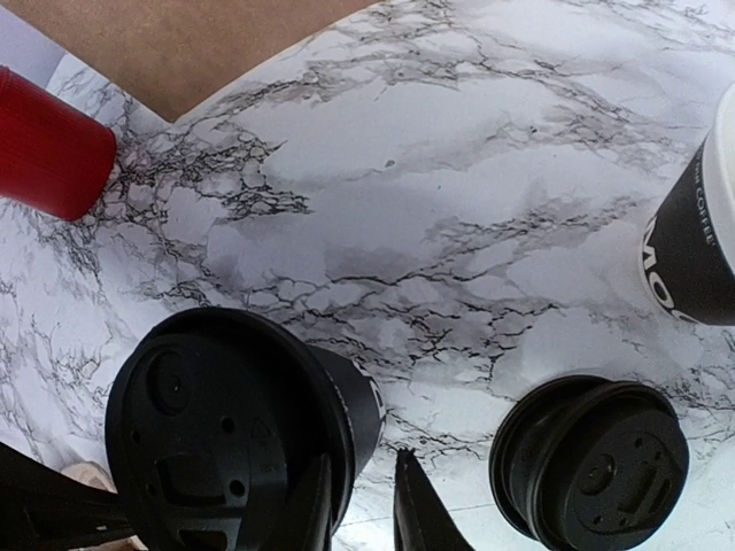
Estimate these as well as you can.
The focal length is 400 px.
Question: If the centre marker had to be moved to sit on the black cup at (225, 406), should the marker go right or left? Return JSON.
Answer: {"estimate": "left"}

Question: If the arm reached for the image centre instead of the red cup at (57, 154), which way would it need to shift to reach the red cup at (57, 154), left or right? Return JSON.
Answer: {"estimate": "left"}

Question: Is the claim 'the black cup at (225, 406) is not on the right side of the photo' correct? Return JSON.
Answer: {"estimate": "yes"}

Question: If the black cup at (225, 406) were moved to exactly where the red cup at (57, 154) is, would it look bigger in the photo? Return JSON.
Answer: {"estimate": "no"}

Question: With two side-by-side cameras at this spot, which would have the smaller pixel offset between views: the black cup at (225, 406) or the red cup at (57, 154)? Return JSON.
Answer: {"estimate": "the red cup"}

